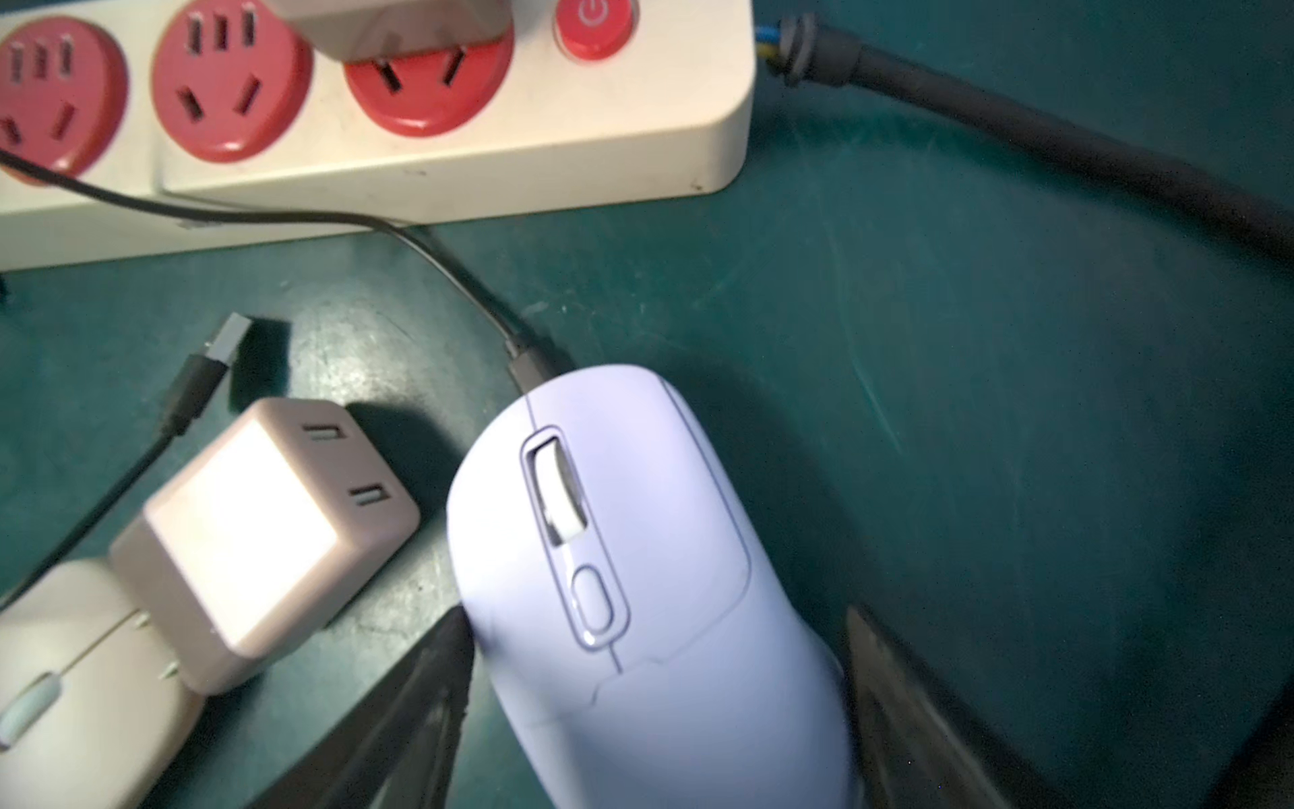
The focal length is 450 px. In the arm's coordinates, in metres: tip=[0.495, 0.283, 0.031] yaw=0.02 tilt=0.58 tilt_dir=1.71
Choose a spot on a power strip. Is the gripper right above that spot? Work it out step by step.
Power strip: pixel (447, 176)
Where the gripper would land: (648, 644)
Error right in the picture ≈ -0.046 m
Error up in the picture ≈ 0.095 m
Picture right, in the arm's axes = (cos(yaw), sin(yaw)) = (cos(0.02), sin(0.02)) = (1.000, 0.020)
Picture up, in the arm's axes = (-sin(yaw), cos(yaw)) = (-0.020, 1.000)
Move = error right × picture right + error up × picture up = -0.046 × (1.000, 0.020) + 0.095 × (-0.020, 1.000) = (-0.048, 0.094) m
Target = tip + move = (0.495, 0.283) + (-0.048, 0.094) = (0.447, 0.377) m
Length of the move = √((-0.048)² + 0.094²) = 0.106 m
Lined up (within 0.02 m)? 0.106 ≥ 0.02, so no
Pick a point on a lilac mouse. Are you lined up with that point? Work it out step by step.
Lilac mouse: pixel (629, 561)
Where the gripper would land: (648, 644)
Error right in the picture ≈ -0.002 m
Error up in the picture ≈ 0.020 m
Picture right, in the arm's axes = (cos(yaw), sin(yaw)) = (cos(0.02), sin(0.02)) = (1.000, 0.020)
Picture up, in the arm's axes = (-sin(yaw), cos(yaw)) = (-0.020, 1.000)
Move = error right × picture right + error up × picture up = -0.002 × (1.000, 0.020) + 0.020 × (-0.020, 1.000) = (-0.002, 0.020) m
Target = tip + move = (0.495, 0.283) + (-0.002, 0.020) = (0.493, 0.303) m
Length of the move = √((-0.002)² + 0.020²) = 0.02010 m
Lined up (within 0.02 m)? 0.02010 ≥ 0.02, so no
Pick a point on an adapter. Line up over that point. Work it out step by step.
Adapter: pixel (392, 28)
Where the gripper would land: (648, 644)
Error right in the picture ≈ -0.049 m
Error up in the picture ≈ 0.113 m
Picture right, in the arm's axes = (cos(yaw), sin(yaw)) = (cos(0.02), sin(0.02)) = (1.000, 0.020)
Picture up, in the arm's axes = (-sin(yaw), cos(yaw)) = (-0.020, 1.000)
Move = error right × picture right + error up × picture up = -0.049 × (1.000, 0.020) + 0.113 × (-0.020, 1.000) = (-0.051, 0.112) m
Target = tip + move = (0.495, 0.283) + (-0.051, 0.112) = (0.444, 0.395) m
Length of the move = √((-0.051)² + 0.112²) = 0.123 m
Lined up before the move (within 0.02 m)? 0.123 ≥ 0.02, so no
